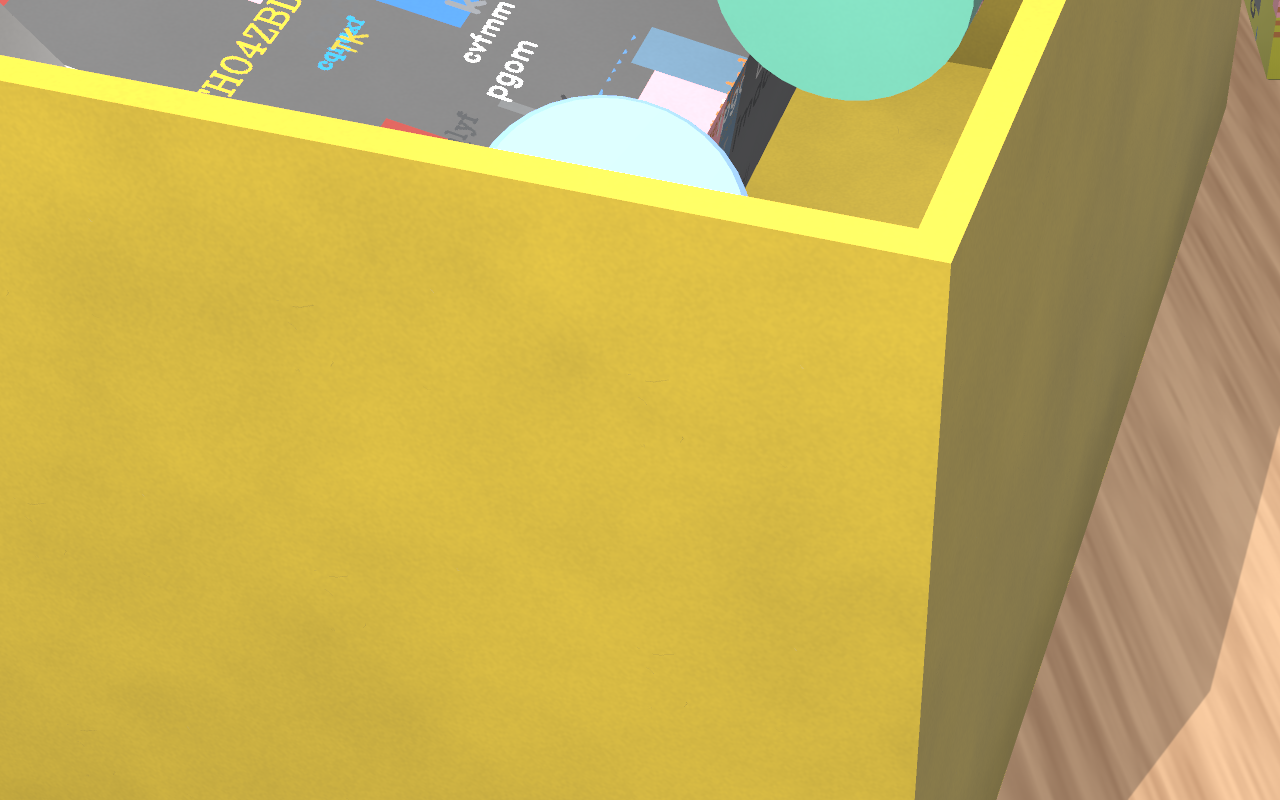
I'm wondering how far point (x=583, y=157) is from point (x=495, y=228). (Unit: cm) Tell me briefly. Around 8.5 cm.
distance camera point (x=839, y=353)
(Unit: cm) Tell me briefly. Estimated at 32.9 cm.
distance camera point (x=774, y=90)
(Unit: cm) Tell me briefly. About 55.6 cm from the camera.
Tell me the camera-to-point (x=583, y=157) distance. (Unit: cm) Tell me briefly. Around 41.8 cm.
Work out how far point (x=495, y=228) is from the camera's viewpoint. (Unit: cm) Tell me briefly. About 33.5 cm from the camera.
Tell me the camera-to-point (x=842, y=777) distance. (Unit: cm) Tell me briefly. About 37.8 cm.
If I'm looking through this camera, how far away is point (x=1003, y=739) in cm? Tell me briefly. Point (x=1003, y=739) sits about 46.5 cm away.
